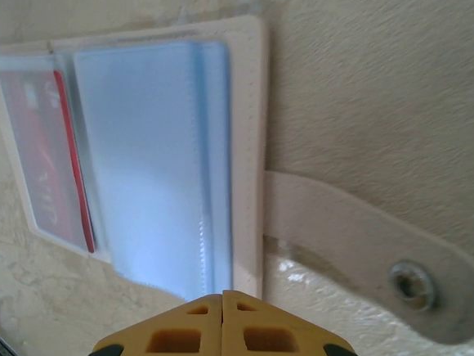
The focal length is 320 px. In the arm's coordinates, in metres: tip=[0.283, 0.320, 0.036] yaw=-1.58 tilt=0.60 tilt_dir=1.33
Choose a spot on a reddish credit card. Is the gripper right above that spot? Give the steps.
Reddish credit card: pixel (33, 92)
Spot straight below the gripper: (258, 273)
Gap right in the picture ≈ -0.115 m
Gap up in the picture ≈ 0.058 m
Picture right, in the arm's axes = (cos(yaw), sin(yaw)) = (cos(-1.58), sin(-1.58)) = (-0.009, -1.000)
Picture up, in the arm's axes = (-sin(yaw), cos(yaw)) = (1.000, -0.009)
Move = gap right × picture right + gap up × picture up = -0.115 × (-0.009, -1.000) + 0.058 × (1.000, -0.009) = (0.059, 0.114) m
New position = tip + move = (0.283, 0.320) + (0.059, 0.114) = (0.342, 0.434) m
Length of the move = √(0.059² + 0.114²) = 0.128 m
Lined up (within 0.02 m)? 0.128 ≥ 0.02, so no
